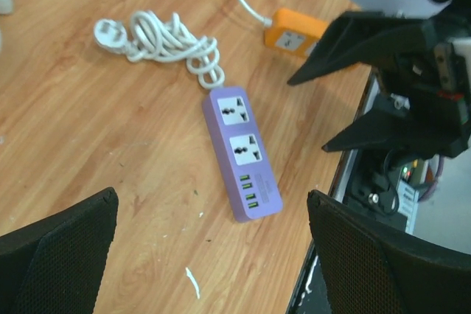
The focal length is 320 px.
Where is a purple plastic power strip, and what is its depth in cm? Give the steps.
Position in the image: (250, 183)
Edges: (221, 87), (260, 216)
Span in pixels = √((260 - 221)² + (216 - 87)²) = 135 px
True span ≈ 15.7 cm
Distance from the camera = focal length × true span / span in pixels = 320 × 15.7 / 135 = 37.2 cm
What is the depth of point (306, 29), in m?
0.437
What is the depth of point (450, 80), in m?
0.253
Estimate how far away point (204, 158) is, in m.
0.381
